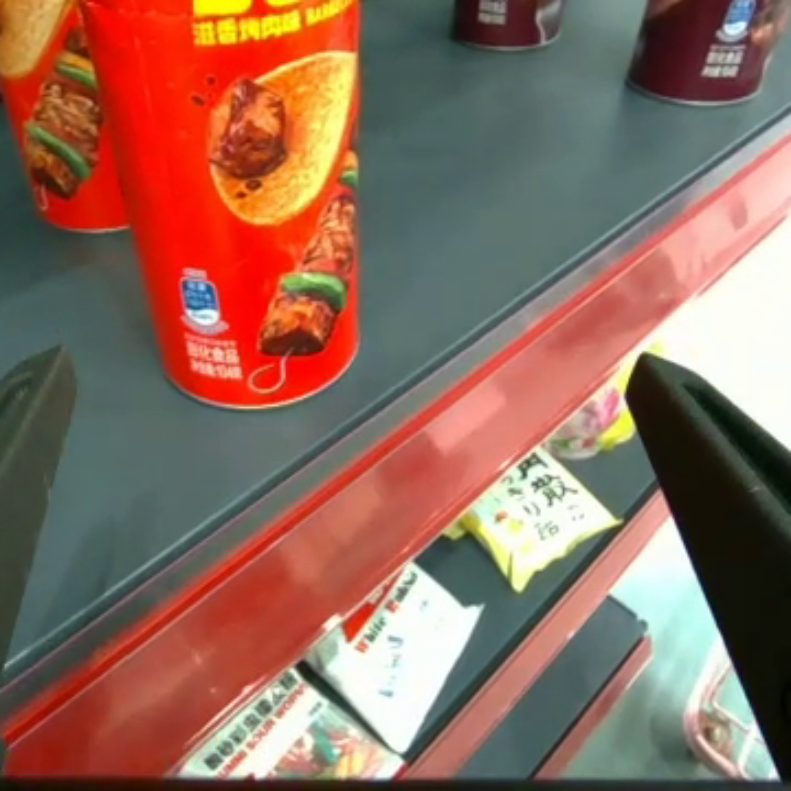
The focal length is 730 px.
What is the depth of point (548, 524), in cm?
66.8
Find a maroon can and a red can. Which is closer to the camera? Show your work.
Maroon can: pixel (706, 42), depth: about 35.3 cm
Red can: pixel (231, 80), depth: about 15.6 cm
Depths: 15.6 < 35.3
Closer to the camera: red can
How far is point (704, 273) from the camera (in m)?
0.32
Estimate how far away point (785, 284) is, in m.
1.75
